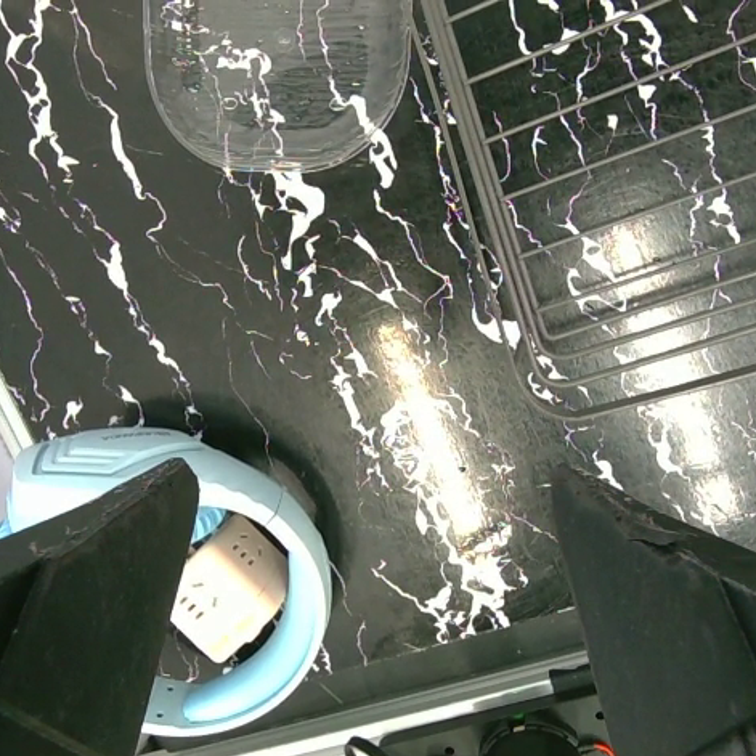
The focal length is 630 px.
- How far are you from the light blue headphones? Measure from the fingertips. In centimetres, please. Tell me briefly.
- approx 23.9 cm
